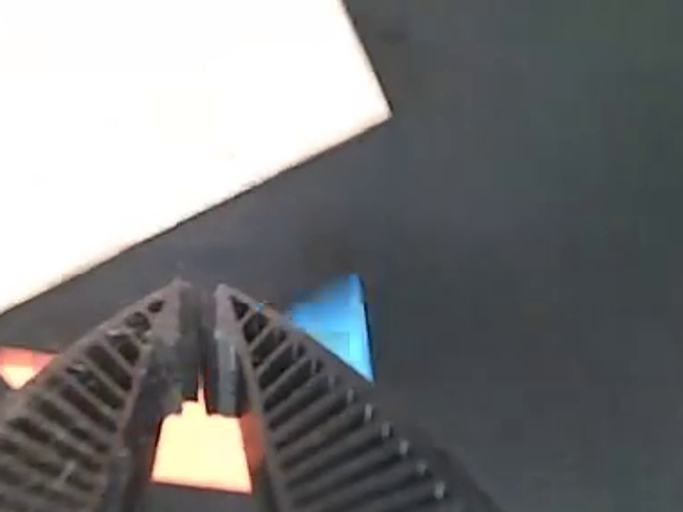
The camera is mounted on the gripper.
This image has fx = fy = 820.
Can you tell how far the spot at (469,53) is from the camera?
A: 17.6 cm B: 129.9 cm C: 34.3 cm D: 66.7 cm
A: 17.6 cm
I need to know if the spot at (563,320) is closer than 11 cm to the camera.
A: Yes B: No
B: No
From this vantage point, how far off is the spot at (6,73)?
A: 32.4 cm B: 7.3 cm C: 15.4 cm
C: 15.4 cm
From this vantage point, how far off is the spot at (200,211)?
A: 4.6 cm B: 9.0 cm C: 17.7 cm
C: 17.7 cm
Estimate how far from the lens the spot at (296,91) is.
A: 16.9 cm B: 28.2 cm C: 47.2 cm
A: 16.9 cm
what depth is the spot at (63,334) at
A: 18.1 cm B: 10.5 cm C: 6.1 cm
A: 18.1 cm
